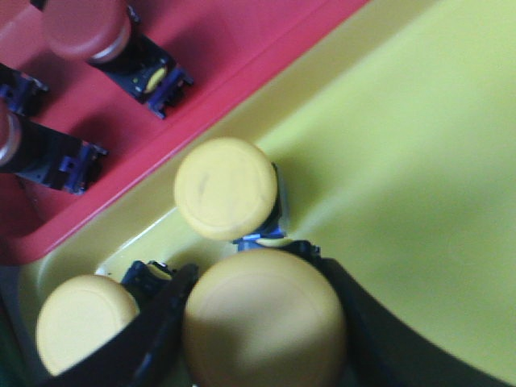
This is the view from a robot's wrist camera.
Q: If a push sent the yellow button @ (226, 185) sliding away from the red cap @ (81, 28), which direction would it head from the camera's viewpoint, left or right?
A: right
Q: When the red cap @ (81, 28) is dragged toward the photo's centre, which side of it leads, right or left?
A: right
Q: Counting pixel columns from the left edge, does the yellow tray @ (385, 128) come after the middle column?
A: yes
